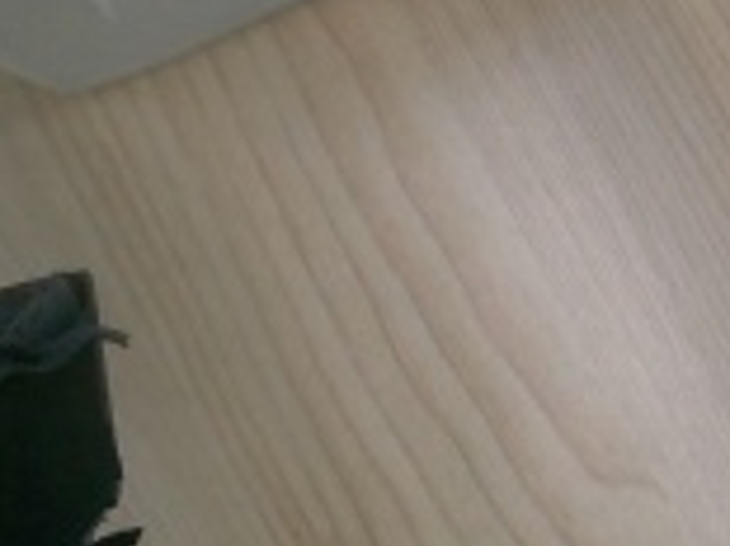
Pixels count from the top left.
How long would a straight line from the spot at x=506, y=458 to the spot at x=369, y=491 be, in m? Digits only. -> 0.032
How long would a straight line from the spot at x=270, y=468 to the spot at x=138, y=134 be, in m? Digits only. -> 0.080
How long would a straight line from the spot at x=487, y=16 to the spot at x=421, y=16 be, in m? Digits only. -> 0.016
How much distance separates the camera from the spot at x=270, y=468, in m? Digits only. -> 0.237
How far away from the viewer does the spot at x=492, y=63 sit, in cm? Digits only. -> 24.0
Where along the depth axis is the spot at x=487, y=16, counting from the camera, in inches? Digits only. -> 9.4
